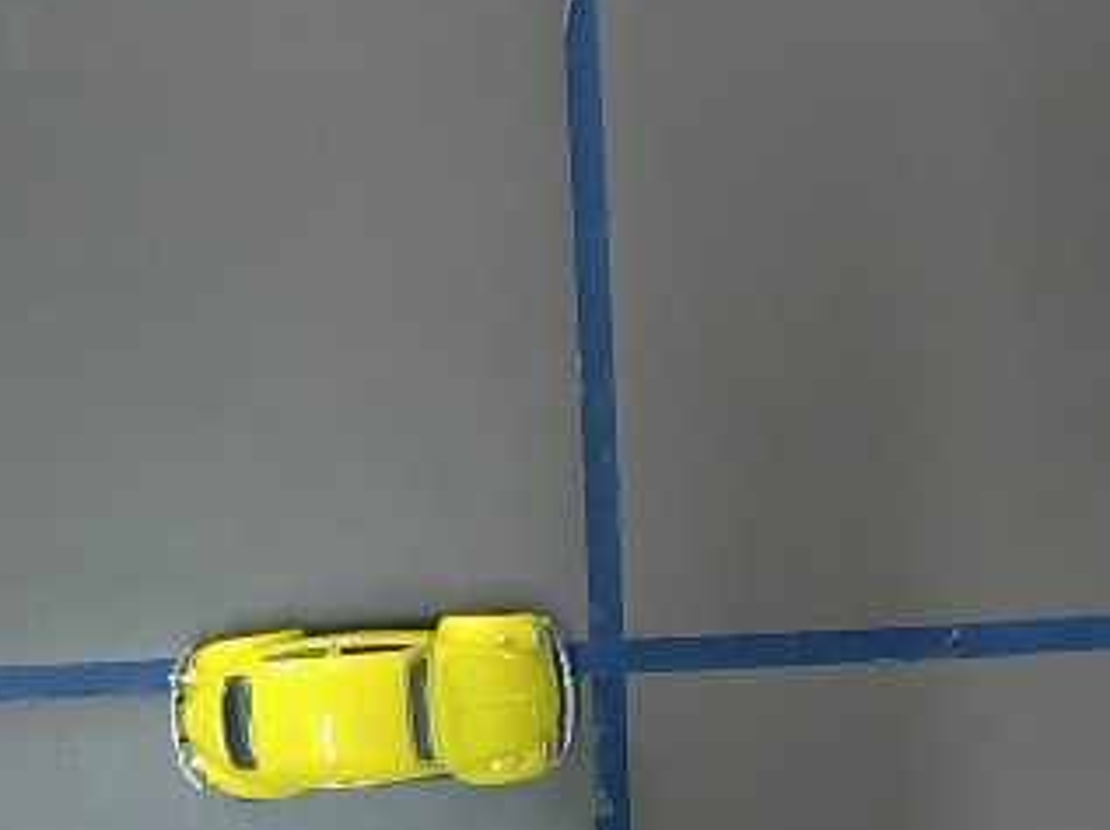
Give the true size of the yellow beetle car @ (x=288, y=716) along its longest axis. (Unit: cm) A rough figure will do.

About 11 cm

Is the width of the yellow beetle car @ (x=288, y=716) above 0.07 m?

No

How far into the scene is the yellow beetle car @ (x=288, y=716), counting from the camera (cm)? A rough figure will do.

About 44 cm

